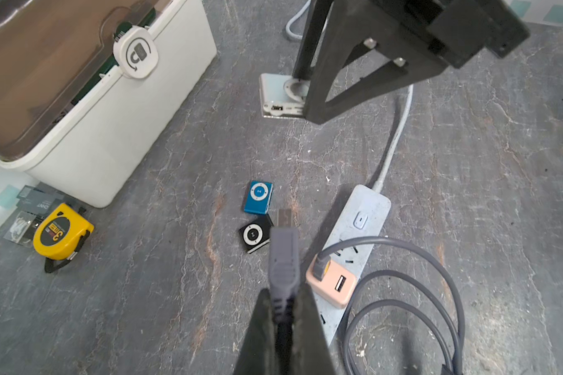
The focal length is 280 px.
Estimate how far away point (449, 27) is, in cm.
10.8
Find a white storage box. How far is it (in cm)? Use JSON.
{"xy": [88, 154], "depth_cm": 32.3}
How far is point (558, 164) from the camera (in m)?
0.340
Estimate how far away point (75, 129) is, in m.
0.297
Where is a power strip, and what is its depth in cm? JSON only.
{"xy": [365, 212], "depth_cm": 31.0}
